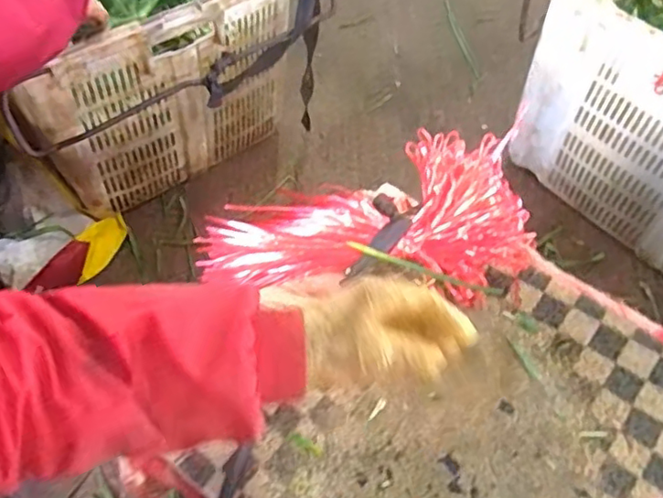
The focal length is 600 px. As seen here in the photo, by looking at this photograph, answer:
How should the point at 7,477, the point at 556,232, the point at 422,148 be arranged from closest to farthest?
1. the point at 7,477
2. the point at 422,148
3. the point at 556,232

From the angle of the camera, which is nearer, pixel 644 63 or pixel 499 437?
pixel 499 437

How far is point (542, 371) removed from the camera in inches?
23.76

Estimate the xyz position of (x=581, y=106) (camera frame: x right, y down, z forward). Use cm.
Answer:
(36.2, -20.7, 90.7)

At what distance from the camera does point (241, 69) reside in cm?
86.3

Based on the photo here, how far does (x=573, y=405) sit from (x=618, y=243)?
52.0cm

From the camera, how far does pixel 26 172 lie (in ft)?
3.365

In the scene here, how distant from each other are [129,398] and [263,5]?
2.220 feet

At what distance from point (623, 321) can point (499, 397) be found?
150mm

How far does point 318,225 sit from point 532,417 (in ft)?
0.948

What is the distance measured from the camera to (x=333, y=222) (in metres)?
0.678

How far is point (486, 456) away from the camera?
0.558 meters

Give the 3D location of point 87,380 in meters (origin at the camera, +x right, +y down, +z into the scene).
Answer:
(-0.138, 0.074, 0.332)

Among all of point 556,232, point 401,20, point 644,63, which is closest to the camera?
point 644,63

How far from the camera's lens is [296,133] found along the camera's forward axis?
1142mm

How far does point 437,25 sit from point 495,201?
83.0 cm

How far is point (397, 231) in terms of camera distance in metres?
0.668

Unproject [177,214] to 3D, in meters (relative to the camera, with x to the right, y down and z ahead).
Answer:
(-0.265, -0.059, 1.025)

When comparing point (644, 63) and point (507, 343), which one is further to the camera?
point (644, 63)

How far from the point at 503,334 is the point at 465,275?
7.4cm

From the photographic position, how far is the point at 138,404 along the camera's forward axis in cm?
33.9

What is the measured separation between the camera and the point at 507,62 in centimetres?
127.1

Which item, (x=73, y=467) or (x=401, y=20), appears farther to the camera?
(x=401, y=20)
